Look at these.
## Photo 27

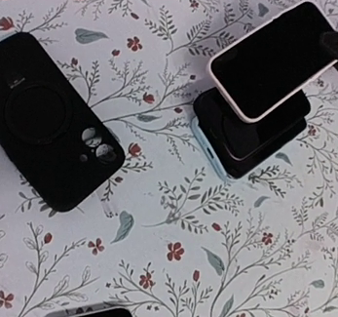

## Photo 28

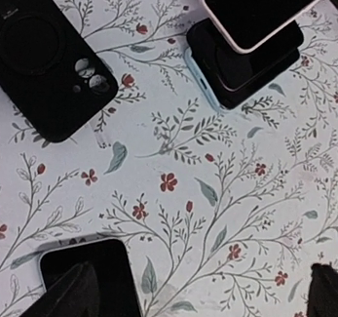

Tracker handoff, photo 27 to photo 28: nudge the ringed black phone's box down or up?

up

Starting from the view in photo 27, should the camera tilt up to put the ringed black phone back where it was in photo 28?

no

